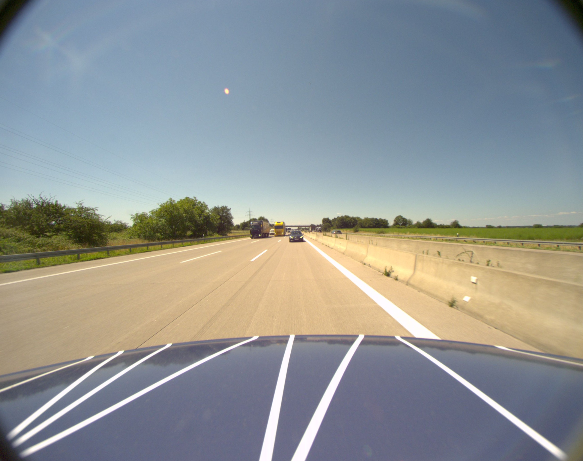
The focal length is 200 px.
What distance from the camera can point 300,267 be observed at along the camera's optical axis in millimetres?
9062

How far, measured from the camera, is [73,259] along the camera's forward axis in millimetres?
14753

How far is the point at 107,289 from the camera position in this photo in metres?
6.29

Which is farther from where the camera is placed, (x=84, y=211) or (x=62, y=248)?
(x=84, y=211)

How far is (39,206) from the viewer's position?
21.9 metres

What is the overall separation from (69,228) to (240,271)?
89.1 ft

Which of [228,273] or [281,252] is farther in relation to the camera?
[281,252]

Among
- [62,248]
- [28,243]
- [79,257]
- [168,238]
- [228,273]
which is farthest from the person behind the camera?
[168,238]

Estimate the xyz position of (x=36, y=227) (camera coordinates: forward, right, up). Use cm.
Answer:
(1992, -2493, 47)

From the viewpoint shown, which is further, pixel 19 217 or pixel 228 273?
pixel 19 217

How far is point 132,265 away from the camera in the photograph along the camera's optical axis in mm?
10919

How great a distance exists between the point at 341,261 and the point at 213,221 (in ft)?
157

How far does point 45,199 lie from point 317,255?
98.1 feet

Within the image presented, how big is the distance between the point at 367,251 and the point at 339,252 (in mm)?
4576

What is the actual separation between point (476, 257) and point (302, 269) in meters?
5.64

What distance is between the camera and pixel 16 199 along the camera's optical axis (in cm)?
2127

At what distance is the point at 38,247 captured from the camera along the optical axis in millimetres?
17173

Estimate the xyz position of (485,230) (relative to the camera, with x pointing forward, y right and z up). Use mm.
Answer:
(48929, 46054, 613)

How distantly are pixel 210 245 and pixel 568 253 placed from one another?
3382 cm

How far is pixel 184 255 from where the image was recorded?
1543 centimetres

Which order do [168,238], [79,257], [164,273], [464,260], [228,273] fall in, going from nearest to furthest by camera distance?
[464,260] < [228,273] < [164,273] < [79,257] < [168,238]

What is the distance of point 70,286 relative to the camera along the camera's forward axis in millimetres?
6834

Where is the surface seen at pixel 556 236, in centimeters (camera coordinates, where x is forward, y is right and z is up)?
(3226, 4162, -60)
